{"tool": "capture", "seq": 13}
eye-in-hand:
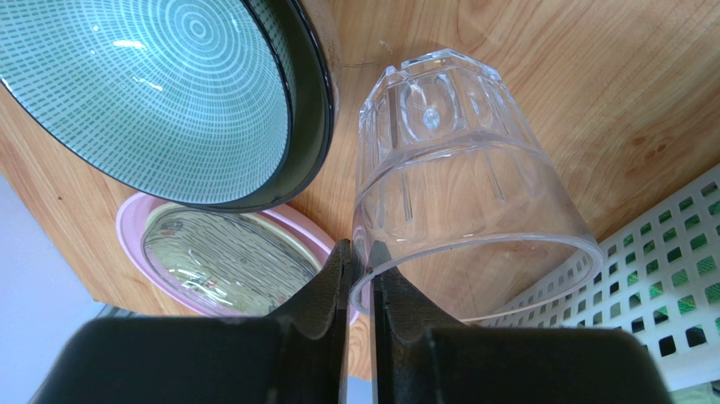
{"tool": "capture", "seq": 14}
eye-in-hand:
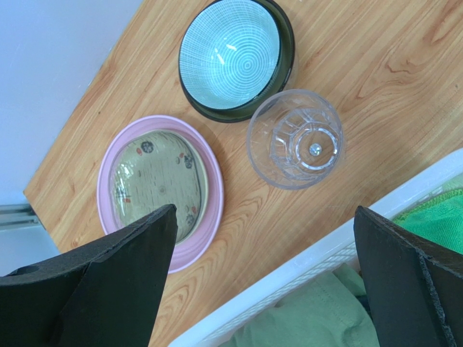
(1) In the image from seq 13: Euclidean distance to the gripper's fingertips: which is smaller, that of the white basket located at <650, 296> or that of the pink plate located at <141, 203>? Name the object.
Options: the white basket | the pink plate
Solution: the white basket
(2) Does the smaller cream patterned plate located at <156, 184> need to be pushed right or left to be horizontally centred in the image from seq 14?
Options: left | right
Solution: right
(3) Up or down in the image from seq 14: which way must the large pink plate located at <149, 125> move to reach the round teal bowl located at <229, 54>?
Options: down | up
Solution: up
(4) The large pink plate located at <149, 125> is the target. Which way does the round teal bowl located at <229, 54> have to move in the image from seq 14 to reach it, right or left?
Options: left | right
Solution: left
